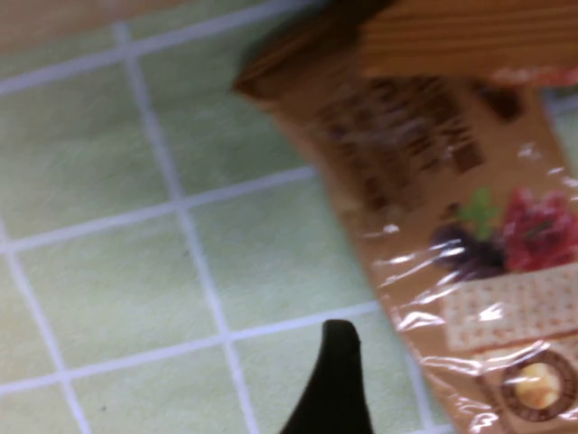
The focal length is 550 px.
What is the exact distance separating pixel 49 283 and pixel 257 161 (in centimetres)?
6.3

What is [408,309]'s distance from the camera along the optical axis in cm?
13.1

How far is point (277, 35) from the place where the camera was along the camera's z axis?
0.407 ft

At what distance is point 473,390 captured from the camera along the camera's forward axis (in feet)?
0.43

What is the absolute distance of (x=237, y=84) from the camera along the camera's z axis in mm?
126

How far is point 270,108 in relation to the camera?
0.405ft

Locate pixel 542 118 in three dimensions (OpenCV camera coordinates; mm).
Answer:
(54, -23, 117)

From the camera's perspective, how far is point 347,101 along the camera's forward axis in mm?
120

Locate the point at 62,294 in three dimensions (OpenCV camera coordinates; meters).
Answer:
(-0.057, 0.017, 0.142)

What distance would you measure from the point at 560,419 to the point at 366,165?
0.08m

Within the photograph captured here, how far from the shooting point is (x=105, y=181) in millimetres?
132

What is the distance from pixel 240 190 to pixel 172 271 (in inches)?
1.11

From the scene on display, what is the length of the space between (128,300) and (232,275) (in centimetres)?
2.8

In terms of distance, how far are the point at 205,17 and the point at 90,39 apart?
2.7 cm

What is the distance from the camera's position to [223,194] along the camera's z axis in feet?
0.43

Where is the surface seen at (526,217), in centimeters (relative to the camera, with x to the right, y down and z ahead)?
(5.2, -0.3, 12.0)

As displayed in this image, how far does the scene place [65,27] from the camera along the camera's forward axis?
0.13 m

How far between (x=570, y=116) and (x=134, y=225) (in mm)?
104
